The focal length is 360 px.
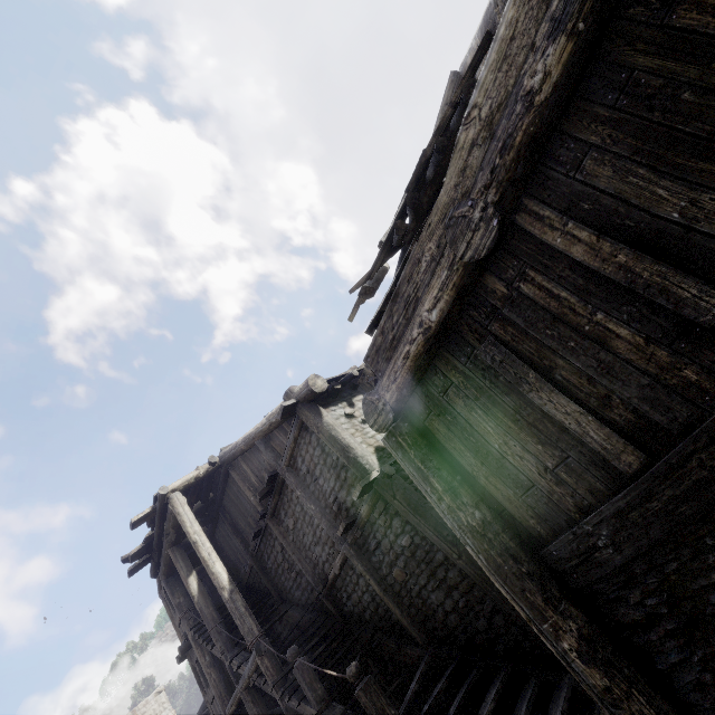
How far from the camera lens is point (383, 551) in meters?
8.27

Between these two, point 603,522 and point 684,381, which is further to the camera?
point 603,522

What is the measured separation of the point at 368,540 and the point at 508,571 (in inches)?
224

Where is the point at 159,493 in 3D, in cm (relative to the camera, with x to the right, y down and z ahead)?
(-628, 430, 1133)

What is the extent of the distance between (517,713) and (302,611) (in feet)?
23.9

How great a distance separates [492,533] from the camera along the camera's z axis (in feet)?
12.1

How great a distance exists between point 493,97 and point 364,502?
306 inches

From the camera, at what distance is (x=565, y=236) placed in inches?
115

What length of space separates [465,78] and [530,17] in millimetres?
2063

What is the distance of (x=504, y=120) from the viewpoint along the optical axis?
10.00ft

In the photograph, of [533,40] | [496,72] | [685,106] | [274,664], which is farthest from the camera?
[274,664]

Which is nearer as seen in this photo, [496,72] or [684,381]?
[684,381]

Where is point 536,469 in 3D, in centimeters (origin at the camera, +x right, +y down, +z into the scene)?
(174, 109, 346)

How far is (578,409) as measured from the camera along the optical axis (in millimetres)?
3025

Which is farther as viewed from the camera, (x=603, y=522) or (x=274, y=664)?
(x=274, y=664)

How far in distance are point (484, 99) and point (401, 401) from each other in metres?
3.18

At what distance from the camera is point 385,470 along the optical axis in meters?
7.79

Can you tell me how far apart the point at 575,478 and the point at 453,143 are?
3.96m

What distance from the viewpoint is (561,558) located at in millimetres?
3398

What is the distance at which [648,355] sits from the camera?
106 inches

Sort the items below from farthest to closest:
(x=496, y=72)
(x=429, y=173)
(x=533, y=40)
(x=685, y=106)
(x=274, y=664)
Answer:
(x=274, y=664), (x=429, y=173), (x=496, y=72), (x=533, y=40), (x=685, y=106)

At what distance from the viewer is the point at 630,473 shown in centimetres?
283

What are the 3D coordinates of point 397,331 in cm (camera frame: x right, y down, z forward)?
(48, -32, 431)
